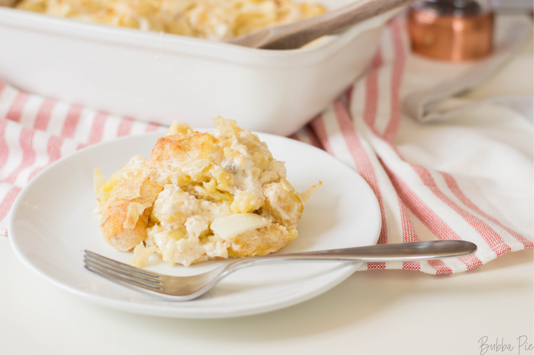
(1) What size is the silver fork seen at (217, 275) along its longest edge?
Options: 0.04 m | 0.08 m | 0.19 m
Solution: 0.19 m
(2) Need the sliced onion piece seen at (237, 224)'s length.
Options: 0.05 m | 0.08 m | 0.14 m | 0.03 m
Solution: 0.03 m
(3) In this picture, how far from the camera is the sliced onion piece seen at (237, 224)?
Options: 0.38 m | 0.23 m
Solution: 0.38 m
